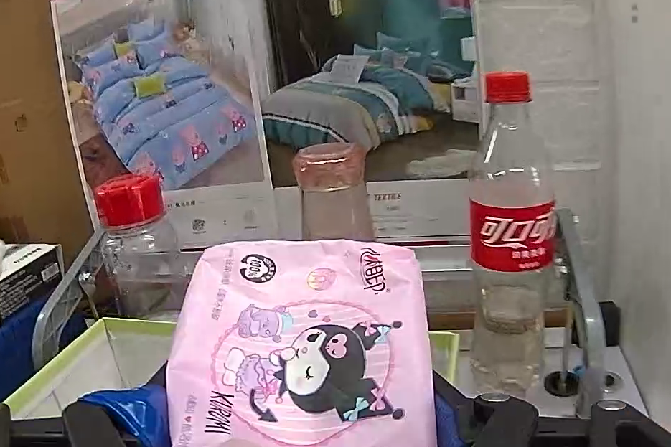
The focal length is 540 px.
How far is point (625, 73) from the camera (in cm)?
35.7
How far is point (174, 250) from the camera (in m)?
0.43
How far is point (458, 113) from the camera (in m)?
0.44
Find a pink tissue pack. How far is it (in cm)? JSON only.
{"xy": [299, 354], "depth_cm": 11.8}
